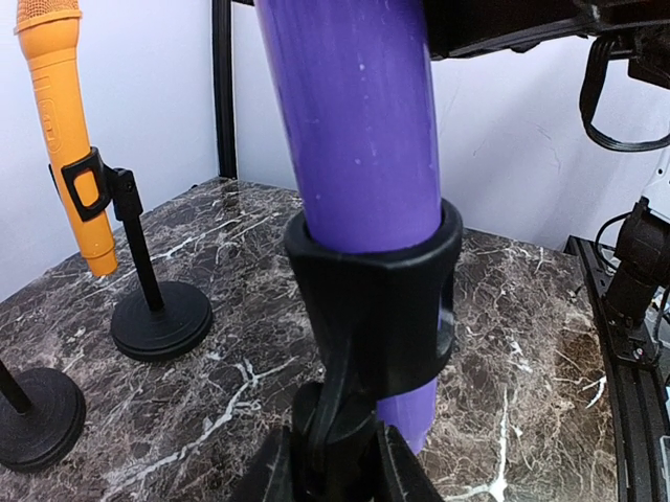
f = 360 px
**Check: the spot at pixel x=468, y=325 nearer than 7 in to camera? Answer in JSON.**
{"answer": false}

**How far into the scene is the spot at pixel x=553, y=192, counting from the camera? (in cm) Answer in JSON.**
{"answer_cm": 53}

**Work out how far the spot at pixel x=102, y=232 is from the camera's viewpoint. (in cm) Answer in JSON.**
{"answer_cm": 24}

